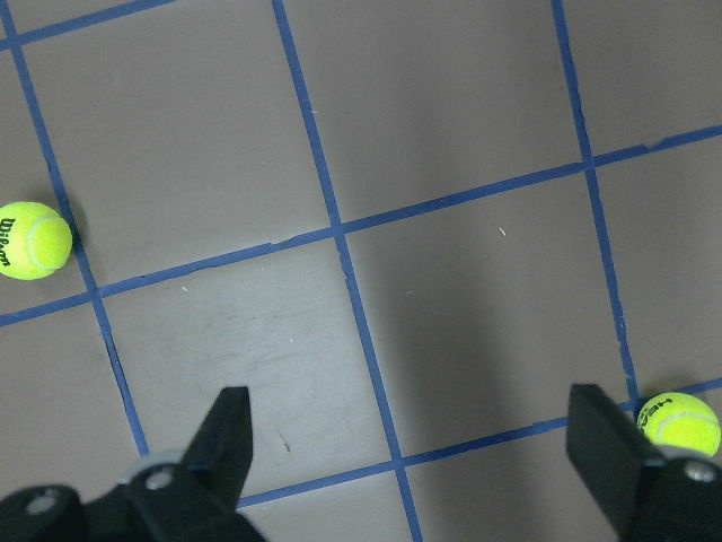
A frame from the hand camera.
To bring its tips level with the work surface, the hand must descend 34.1 cm.
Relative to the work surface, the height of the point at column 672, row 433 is 5.7 cm.
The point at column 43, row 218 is 4.2 cm above the work surface.
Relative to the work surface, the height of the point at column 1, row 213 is 5.1 cm.
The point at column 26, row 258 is 5.8 cm above the work surface.
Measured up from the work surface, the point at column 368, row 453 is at 0.0 cm.
